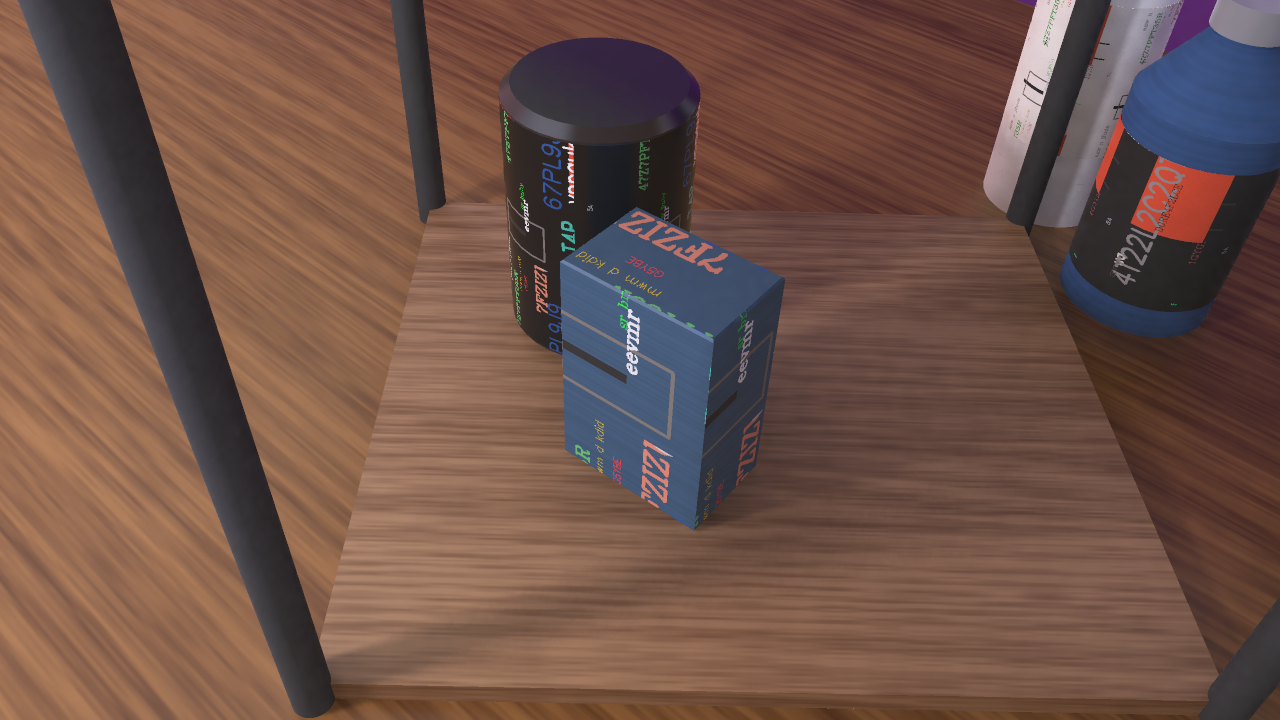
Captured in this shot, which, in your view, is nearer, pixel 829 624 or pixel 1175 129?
pixel 829 624

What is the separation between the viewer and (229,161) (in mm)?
553

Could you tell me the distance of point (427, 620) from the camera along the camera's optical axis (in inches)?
13.64

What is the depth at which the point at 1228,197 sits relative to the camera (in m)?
0.422

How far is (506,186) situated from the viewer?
1.328 ft

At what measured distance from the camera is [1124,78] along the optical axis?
47.6cm

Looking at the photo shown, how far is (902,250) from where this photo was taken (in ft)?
1.639

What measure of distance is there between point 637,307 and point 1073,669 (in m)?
0.182

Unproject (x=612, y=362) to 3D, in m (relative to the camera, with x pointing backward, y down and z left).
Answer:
(-0.351, 0.001, 0.009)

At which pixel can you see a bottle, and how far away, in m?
[1182, 178], 0.422 m

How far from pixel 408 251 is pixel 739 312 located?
231 millimetres

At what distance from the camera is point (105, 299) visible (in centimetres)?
47.1

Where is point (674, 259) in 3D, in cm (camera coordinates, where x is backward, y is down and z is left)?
(-34.1, -3.2, -1.1)

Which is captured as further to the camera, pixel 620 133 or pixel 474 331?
pixel 474 331

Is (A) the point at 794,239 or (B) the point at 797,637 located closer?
(B) the point at 797,637

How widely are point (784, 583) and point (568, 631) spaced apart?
75 millimetres

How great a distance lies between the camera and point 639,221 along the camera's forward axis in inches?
13.99

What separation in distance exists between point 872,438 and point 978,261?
13.2cm
